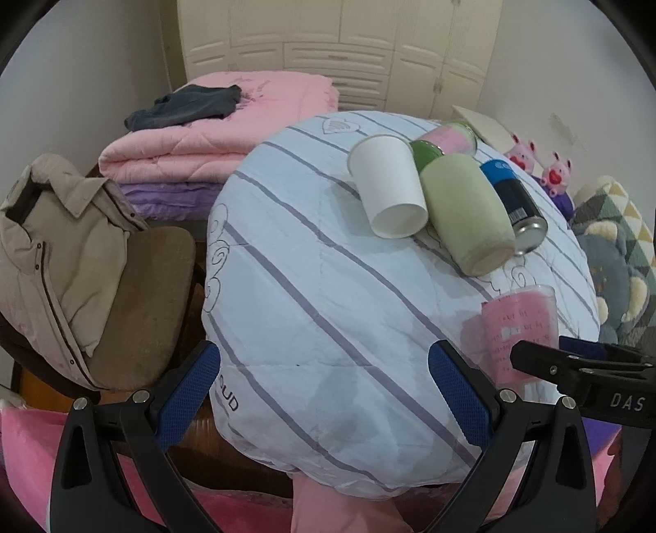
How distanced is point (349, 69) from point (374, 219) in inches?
73.99

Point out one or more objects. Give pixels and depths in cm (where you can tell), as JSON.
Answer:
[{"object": "beige jacket", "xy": [53, 253]}, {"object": "pale green cup", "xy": [463, 212], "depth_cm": 18.9}, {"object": "white paper cup", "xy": [389, 185], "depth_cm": 20.1}, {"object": "pink-green bottle", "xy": [447, 140], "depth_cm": 24.6}, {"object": "blue-black can", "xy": [515, 205], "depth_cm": 20.6}]

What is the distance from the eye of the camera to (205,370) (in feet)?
0.304

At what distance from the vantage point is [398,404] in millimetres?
148

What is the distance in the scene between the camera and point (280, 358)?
0.546 ft

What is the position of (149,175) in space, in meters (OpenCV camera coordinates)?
(-0.649, -0.352, 0.735)

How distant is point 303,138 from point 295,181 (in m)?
0.108

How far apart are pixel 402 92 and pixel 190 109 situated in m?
1.592

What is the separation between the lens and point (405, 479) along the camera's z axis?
0.405 feet

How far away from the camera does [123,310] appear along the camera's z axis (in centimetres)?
47.0

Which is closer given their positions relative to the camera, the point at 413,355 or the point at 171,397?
the point at 171,397

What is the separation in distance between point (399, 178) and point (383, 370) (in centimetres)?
15.5

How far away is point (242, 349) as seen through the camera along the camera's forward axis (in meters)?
0.173

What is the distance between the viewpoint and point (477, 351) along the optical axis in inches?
6.72

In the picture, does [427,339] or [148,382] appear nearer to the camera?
[427,339]

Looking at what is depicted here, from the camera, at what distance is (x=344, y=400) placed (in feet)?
0.494

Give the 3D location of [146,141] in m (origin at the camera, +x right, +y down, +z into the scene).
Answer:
(-0.634, -0.462, 0.660)

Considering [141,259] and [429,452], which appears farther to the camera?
[141,259]
